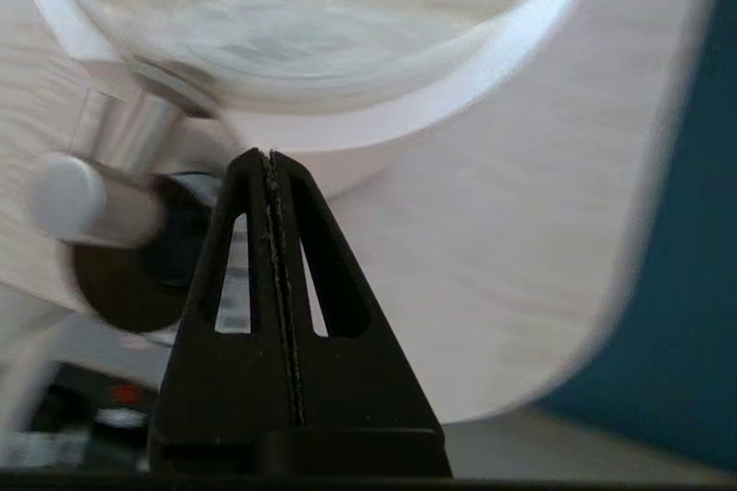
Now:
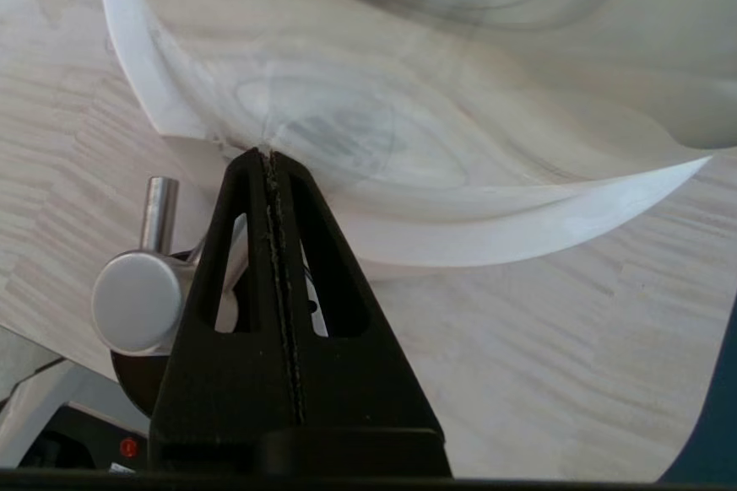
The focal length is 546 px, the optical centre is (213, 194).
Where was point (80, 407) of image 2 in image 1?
[78, 364]
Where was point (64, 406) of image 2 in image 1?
[64, 366]
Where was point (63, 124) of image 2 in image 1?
[19, 80]
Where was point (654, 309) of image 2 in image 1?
[577, 208]
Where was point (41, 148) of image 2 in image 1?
[0, 104]
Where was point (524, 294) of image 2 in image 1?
[459, 205]
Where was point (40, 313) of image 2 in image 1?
[13, 259]
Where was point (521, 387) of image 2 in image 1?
[459, 289]
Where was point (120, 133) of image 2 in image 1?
[74, 84]
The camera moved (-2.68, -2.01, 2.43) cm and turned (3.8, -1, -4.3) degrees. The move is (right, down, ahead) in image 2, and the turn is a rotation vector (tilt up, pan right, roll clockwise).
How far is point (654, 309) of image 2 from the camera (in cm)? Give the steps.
In image 1: (577, 208)
Lens distortion: too large to triangulate
Depth ≈ 35.1 cm
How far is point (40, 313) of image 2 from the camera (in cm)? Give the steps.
In image 1: (13, 259)
Lens distortion: small
Without the rotation = (13, 259) rotated by (-3.8, 1, 4.3) degrees = (16, 281)
Parallax in y = 281 - 313 = -32 px
Pixels from centre = 281 - 194 = 87 px
Depth = (focal length × move down - pixels from centre × move ahead) / parallax = (546 × (-2.01) - 87 × 2.43) / (-32) = (-1097.46 - 211.41) / (-32) = -1308.87 / (-32) = 40.9 cm
